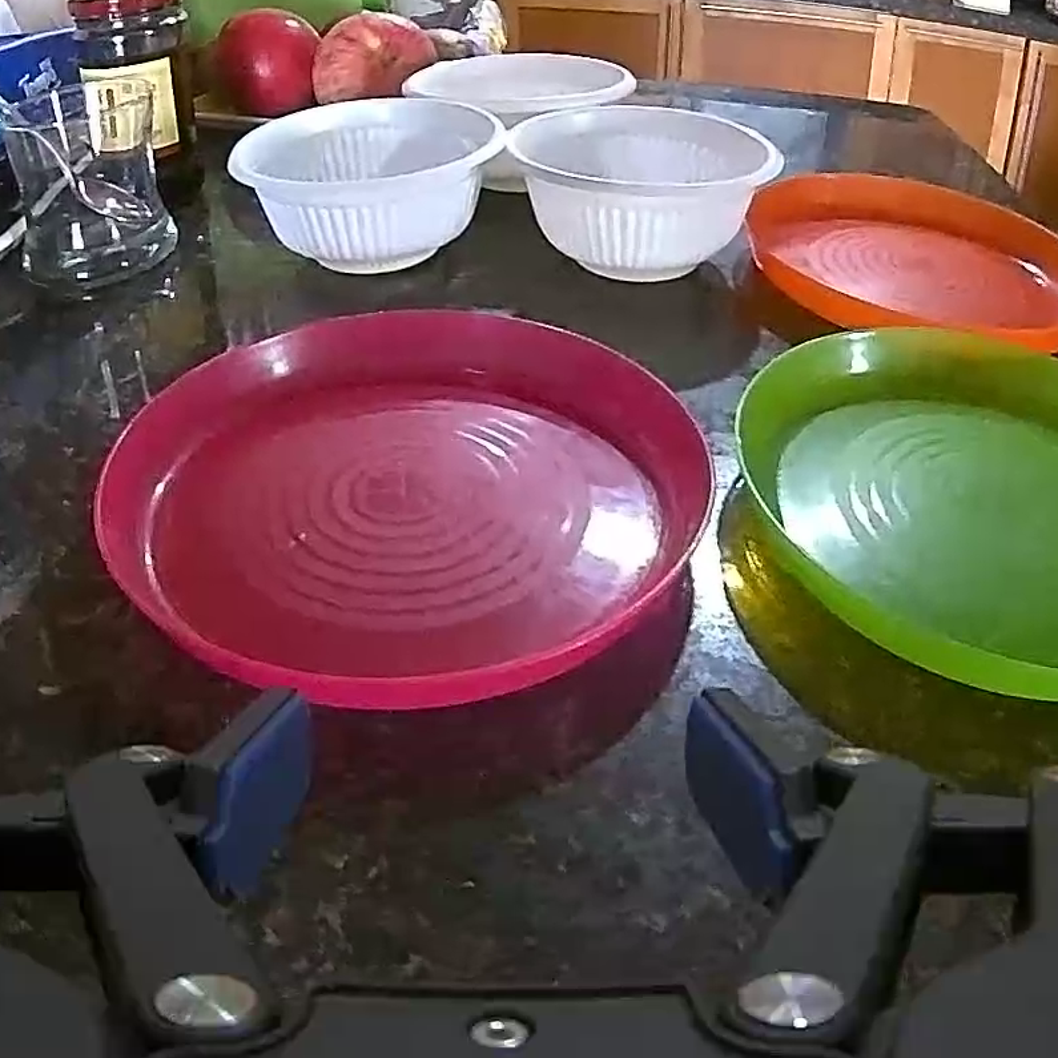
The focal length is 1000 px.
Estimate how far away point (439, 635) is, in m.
0.250
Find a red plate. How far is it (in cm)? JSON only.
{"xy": [378, 507], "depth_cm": 29.1}
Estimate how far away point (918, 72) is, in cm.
235.3
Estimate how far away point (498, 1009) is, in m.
0.061
